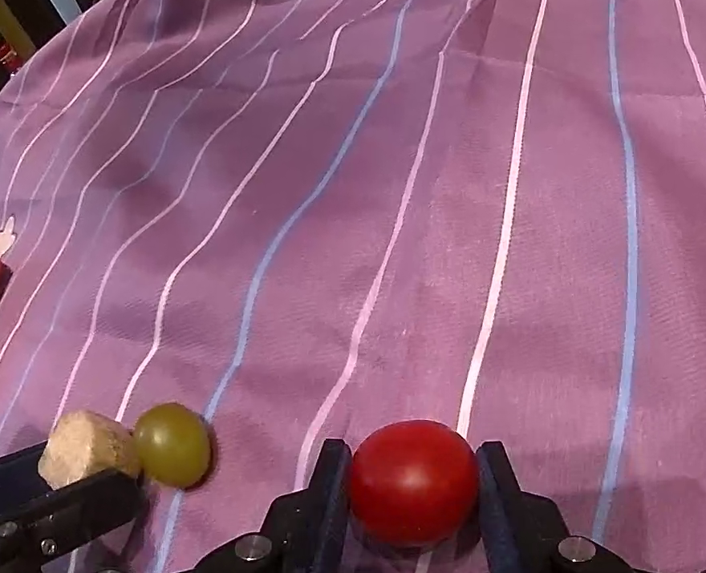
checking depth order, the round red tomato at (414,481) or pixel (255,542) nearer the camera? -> Pixel (255,542).
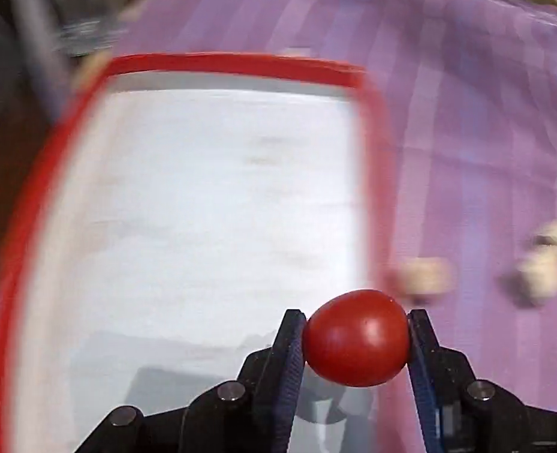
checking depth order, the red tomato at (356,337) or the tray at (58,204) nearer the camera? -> The red tomato.
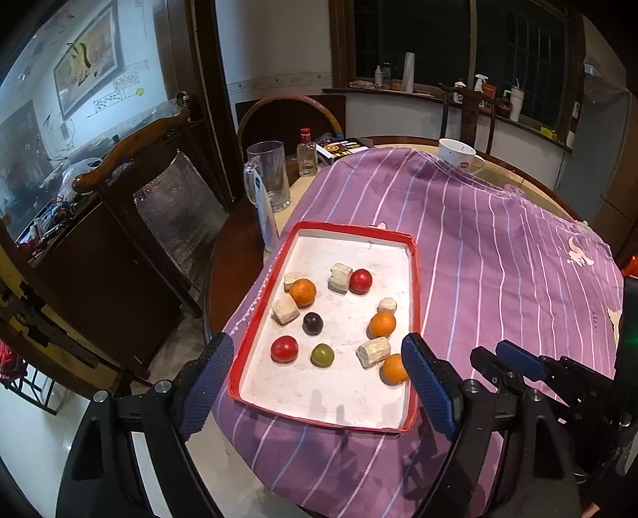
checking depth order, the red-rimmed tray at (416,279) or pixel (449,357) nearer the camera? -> Pixel (449,357).
